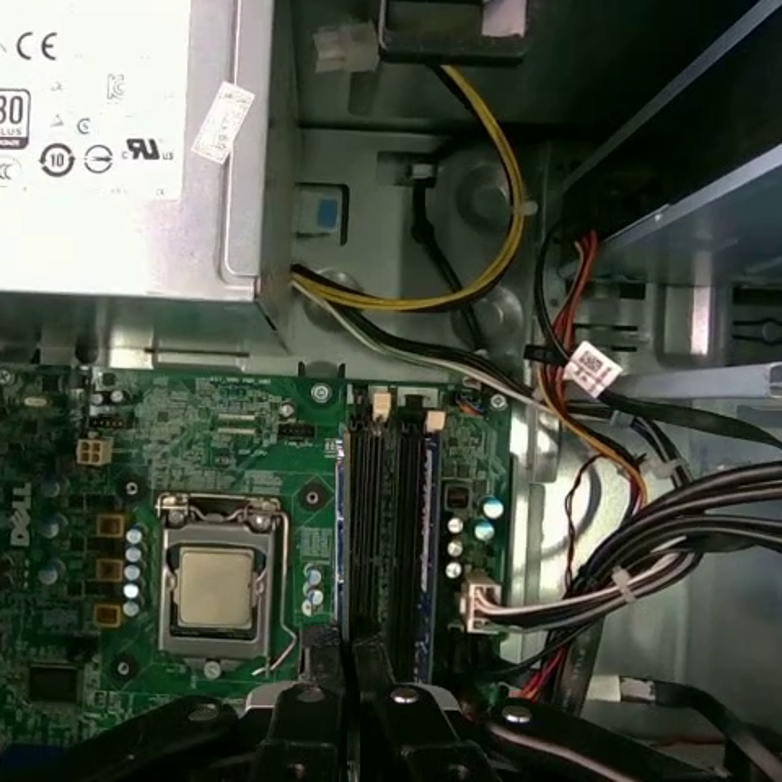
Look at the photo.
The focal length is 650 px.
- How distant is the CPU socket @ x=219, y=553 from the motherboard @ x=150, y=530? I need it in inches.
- About 1.2 in.
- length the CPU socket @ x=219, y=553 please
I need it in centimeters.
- About 6.6 cm.
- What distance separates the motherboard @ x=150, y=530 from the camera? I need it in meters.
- About 0.265 m.
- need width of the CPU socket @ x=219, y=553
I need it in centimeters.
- About 4.5 cm.
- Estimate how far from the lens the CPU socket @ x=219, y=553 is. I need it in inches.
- About 10.3 in.
